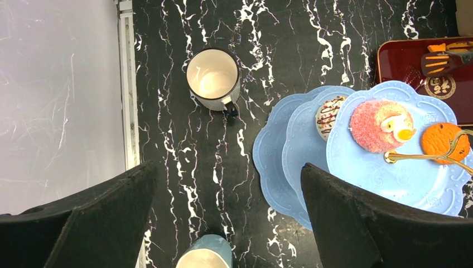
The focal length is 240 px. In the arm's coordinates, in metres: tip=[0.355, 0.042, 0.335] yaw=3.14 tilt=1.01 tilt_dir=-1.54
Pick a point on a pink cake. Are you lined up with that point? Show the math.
Pink cake: at (381, 123)
Going straight down, the gripper lands at: (239, 167)
Error right in the image ~ 0.141 m
Error up in the image ~ 0.040 m
Image right, in the arm's axes = (cos(yaw), sin(yaw)) = (cos(3.14), sin(3.14)) = (-1.000, 0.002)
Image up, in the arm's axes = (-sin(yaw), cos(yaw)) = (-0.002, -1.000)
Move = error right * image right + error up * image up = 0.141 * (-1.000, 0.002) + 0.040 * (-0.002, -1.000) = (-0.141, -0.040) m
New position = tip + move = (0.355, 0.042) + (-0.141, -0.040) = (0.214, 0.002) m
Length of the move = sqrt((-0.141)**2 + (-0.040)**2) = 0.147 m
Lined up (within 0.02 m)? 0.147 >= 0.02, so no
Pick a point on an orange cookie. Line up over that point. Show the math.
Orange cookie: at (440, 132)
Going straight down, the gripper lands at: (239, 167)
Error right in the image ~ 0.216 m
Error up in the image ~ 0.034 m
Image right, in the arm's axes = (cos(yaw), sin(yaw)) = (cos(3.14), sin(3.14)) = (-1.000, 0.002)
Image up, in the arm's axes = (-sin(yaw), cos(yaw)) = (-0.002, -1.000)
Move = error right * image right + error up * image up = 0.216 * (-1.000, 0.002) + 0.034 * (-0.002, -1.000) = (-0.216, -0.034) m
New position = tip + move = (0.355, 0.042) + (-0.216, -0.034) = (0.139, 0.008) m
Length of the move = sqrt((-0.216)**2 + (-0.034)**2) = 0.219 m
Already lined up (within 0.02 m)? 0.219 >= 0.02, so no
